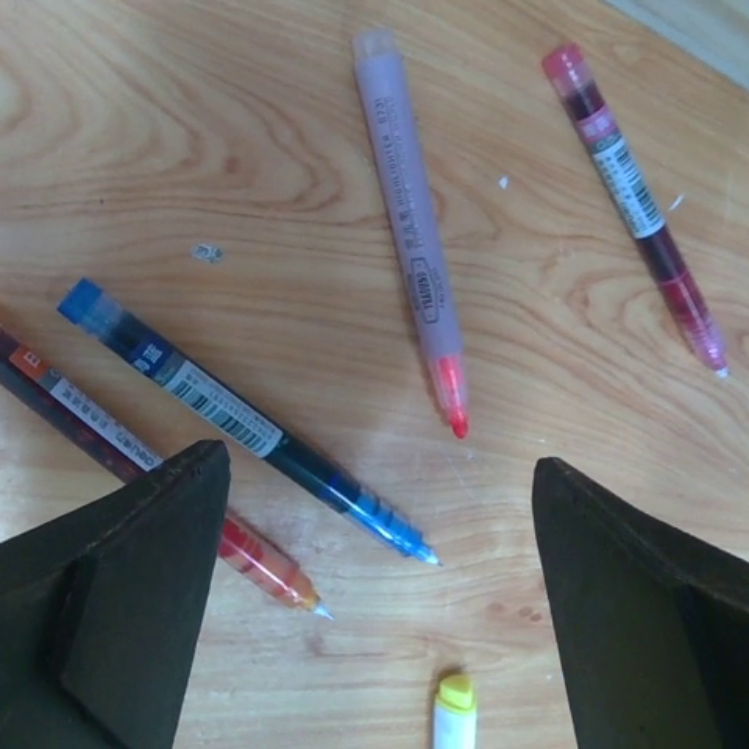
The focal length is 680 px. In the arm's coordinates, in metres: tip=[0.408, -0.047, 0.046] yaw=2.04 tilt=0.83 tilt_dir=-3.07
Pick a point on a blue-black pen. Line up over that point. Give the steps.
Blue-black pen: pixel (86, 308)
Spot straight below the gripper: (331, 435)
Error right in the image ≈ -0.058 m
Error up in the image ≈ 0.033 m
Image right, in the arm's axes = (cos(yaw), sin(yaw)) = (cos(2.04), sin(2.04)) = (-0.452, 0.892)
Image up, in the arm's axes = (-sin(yaw), cos(yaw)) = (-0.892, -0.452)
Move = error right × image right + error up × image up = -0.058 × (-0.452, 0.892) + 0.033 × (-0.892, -0.452) = (-0.003, -0.067) m
Goal = tip + move = (0.408, -0.047) + (-0.003, -0.067) = (0.405, -0.114) m
Distance to move = √((-0.003)² + (-0.067)²) = 0.067 m
Lined up to begin with (within 0.02 m)? 0.067 ≥ 0.02, so no
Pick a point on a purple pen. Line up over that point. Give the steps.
Purple pen: pixel (381, 70)
Spot straight below the gripper: (331, 435)
Error right in the image ≈ 0.006 m
Error up in the image ≈ 0.089 m
Image right, in the arm's axes = (cos(yaw), sin(yaw)) = (cos(2.04), sin(2.04)) = (-0.452, 0.892)
Image up, in the arm's axes = (-sin(yaw), cos(yaw)) = (-0.892, -0.452)
Move = error right × image right + error up × image up = 0.006 × (-0.452, 0.892) + 0.089 × (-0.892, -0.452) = (-0.082, -0.035) m
Goal = tip + move = (0.408, -0.047) + (-0.082, -0.035) = (0.326, -0.082) m
Distance to move = √((-0.082)² + (-0.035)²) = 0.089 m
Lined up to begin with (within 0.02 m)? 0.089 ≥ 0.02, so no
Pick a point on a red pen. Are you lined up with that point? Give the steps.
Red pen: pixel (565, 63)
Spot straight below the gripper: (331, 435)
Error right in the image ≈ 0.061 m
Error up in the image ≈ 0.100 m
Image right, in the arm's axes = (cos(yaw), sin(yaw)) = (cos(2.04), sin(2.04)) = (-0.452, 0.892)
Image up, in the arm's axes = (-sin(yaw), cos(yaw)) = (-0.892, -0.452)
Move = error right × image right + error up × image up = 0.061 × (-0.452, 0.892) + 0.100 × (-0.892, -0.452) = (-0.117, 0.009) m
Goal = tip + move = (0.408, -0.047) + (-0.117, 0.009) = (0.291, -0.038) m
Distance to move = √((-0.117)² + 0.009²) = 0.117 m
Lined up (within 0.02 m)? 0.117 ≥ 0.02, so no
